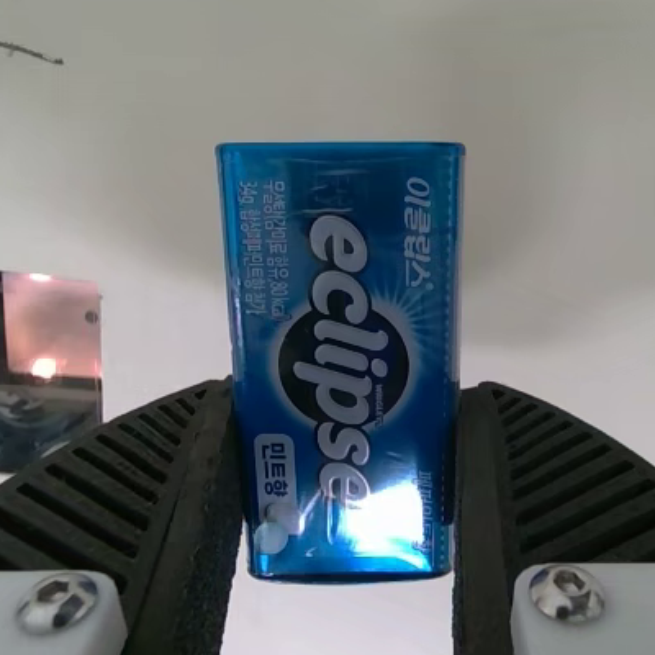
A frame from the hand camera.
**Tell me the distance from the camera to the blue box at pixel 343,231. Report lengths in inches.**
About 3.8 inches.

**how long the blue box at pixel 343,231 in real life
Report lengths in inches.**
Approximately 2.8 inches.

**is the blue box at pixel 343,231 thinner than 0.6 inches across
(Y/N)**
N

